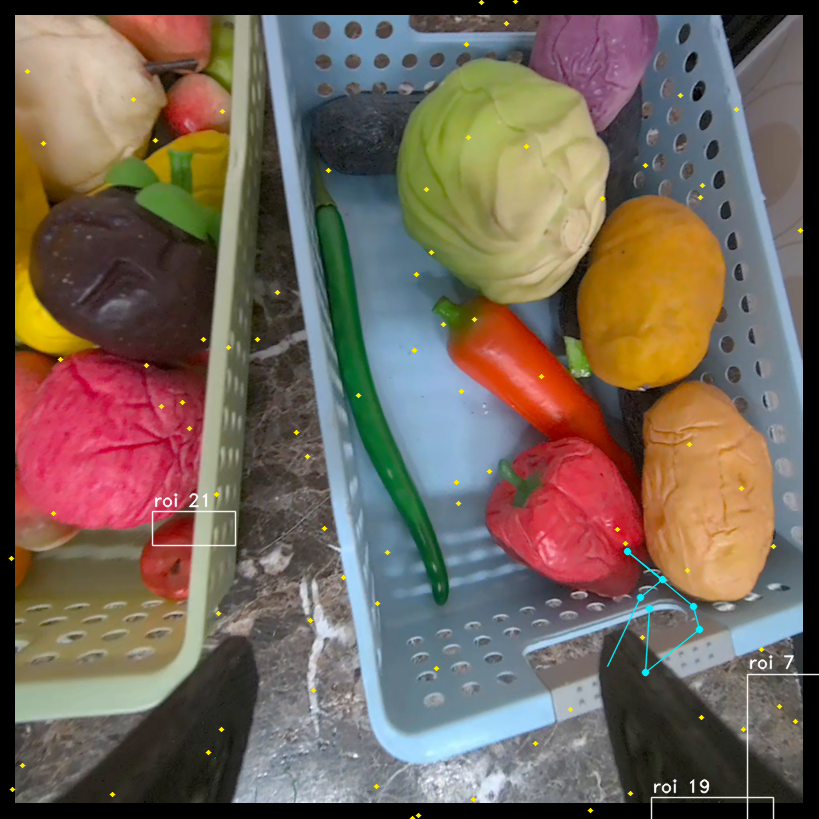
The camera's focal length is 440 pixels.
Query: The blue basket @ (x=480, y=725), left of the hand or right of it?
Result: Right
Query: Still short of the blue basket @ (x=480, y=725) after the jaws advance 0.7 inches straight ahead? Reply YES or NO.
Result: YES
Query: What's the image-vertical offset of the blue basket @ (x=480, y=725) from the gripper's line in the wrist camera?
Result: Down 3.1 inches
